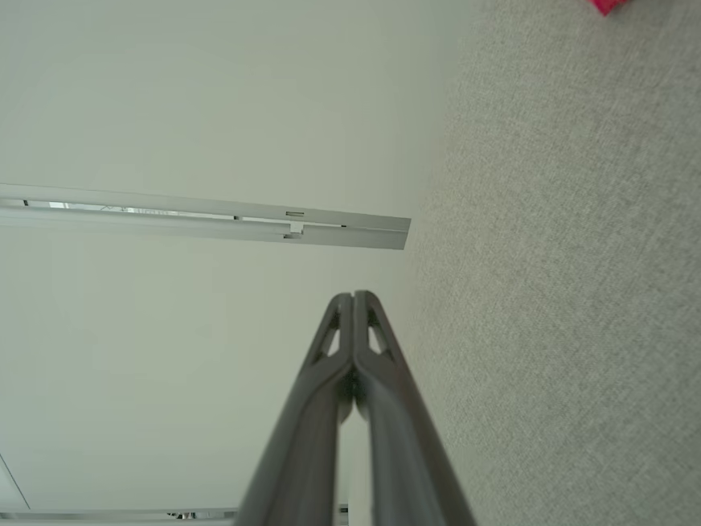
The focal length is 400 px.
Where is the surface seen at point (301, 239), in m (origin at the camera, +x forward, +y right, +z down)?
(0.798, -0.100, -0.047)

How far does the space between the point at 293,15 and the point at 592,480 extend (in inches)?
26.82

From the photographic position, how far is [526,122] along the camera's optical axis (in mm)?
238

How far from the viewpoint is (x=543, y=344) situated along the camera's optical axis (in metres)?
0.20

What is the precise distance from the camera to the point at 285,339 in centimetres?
91.4

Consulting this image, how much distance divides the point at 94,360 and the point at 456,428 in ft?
2.83

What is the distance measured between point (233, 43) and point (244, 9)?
0.167 feet

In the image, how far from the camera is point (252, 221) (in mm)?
765

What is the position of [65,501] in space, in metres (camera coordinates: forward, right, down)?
(1.068, -0.812, 0.680)

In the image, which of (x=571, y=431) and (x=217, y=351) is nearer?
(x=571, y=431)

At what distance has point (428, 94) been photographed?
0.69m

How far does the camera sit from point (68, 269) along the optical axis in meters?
0.75

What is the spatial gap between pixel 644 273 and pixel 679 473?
70 mm

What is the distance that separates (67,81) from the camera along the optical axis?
0.61 m

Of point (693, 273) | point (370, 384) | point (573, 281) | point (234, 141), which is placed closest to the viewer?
point (370, 384)

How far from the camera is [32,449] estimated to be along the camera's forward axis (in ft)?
3.13

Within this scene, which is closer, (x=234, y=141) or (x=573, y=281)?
(x=573, y=281)

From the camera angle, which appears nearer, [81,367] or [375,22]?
[375,22]

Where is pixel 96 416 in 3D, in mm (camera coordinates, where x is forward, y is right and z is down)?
(932, -619, 373)

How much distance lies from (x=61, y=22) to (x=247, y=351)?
68.8 cm

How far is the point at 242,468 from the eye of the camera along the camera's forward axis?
1112mm

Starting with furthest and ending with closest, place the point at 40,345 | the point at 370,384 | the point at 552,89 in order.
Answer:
the point at 40,345, the point at 552,89, the point at 370,384

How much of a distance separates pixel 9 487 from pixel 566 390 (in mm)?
1417
